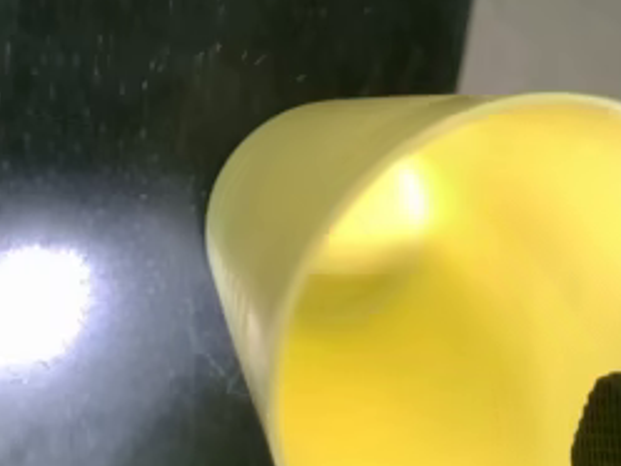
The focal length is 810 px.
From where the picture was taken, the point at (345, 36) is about 7 inches away.
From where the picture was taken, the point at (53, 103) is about 7 inches away.
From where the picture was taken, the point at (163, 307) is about 7 inches away.
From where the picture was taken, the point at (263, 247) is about 5 inches away.
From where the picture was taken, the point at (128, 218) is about 7 inches away.
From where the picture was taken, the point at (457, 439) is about 6 inches away.
